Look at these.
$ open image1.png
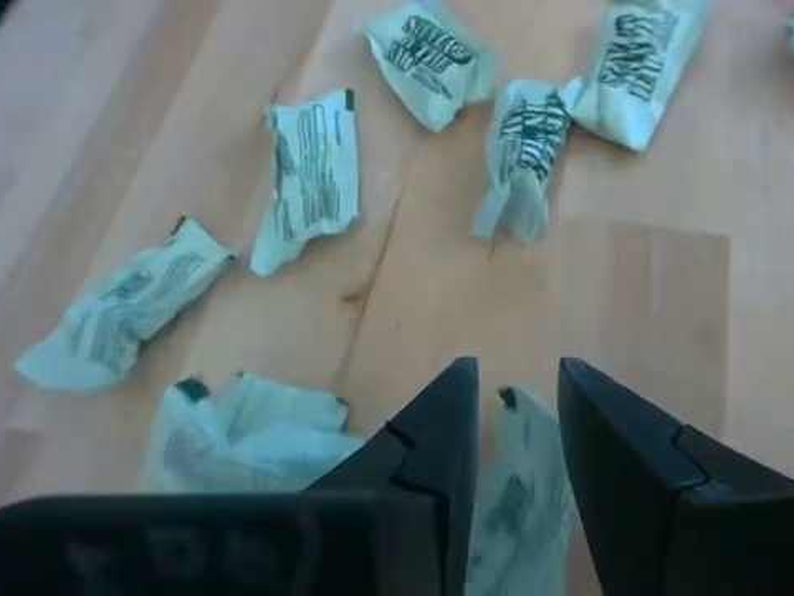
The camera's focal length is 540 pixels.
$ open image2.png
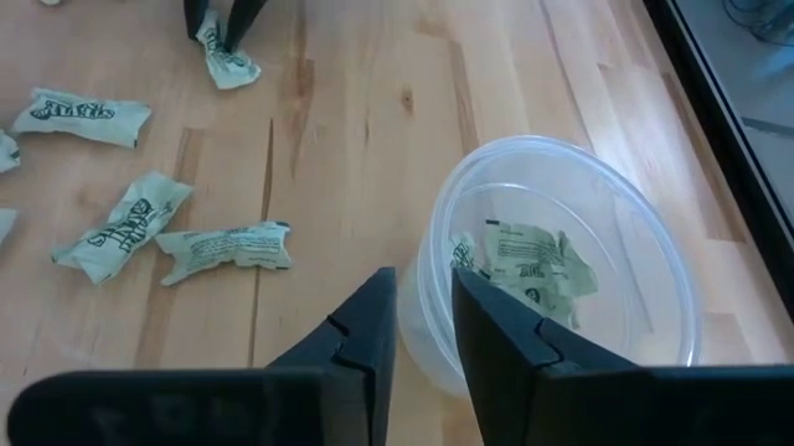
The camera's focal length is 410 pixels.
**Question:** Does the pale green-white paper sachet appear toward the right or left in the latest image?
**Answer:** left

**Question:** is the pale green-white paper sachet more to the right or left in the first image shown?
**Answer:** left

